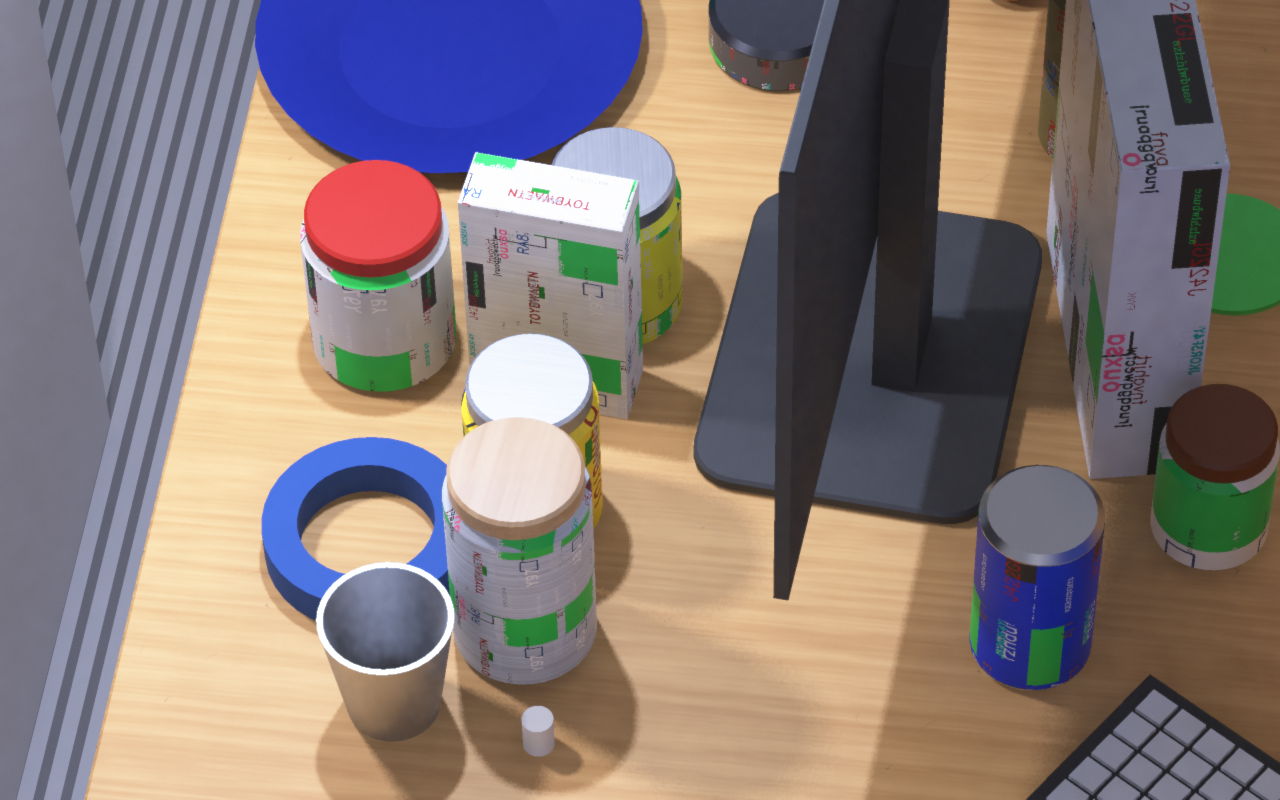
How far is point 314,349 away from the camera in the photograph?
2585 mm

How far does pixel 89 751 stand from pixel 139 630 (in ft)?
2.980

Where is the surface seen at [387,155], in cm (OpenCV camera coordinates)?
(-14.9, -14.4, 266.6)

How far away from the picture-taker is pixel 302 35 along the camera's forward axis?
273.5 centimetres

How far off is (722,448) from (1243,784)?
35.6 cm

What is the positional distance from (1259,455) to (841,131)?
13.68 inches

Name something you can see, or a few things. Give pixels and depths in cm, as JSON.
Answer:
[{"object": "jar", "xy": [1215, 477], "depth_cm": 242.3}, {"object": "cup", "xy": [388, 647], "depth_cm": 244.6}]

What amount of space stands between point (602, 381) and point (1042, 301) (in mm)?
267

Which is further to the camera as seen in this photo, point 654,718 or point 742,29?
point 742,29

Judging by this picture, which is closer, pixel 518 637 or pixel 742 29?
pixel 518 637

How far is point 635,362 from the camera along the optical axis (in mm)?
2554

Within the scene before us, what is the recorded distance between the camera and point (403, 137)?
268.5cm

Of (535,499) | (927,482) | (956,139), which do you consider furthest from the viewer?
(956,139)

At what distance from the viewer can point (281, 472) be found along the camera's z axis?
2544mm

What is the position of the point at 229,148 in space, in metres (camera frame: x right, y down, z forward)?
(-0.338, -0.207, 3.734)

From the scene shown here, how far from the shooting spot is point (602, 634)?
2471 millimetres

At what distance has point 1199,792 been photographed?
7.822ft

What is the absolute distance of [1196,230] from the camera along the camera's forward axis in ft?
7.769
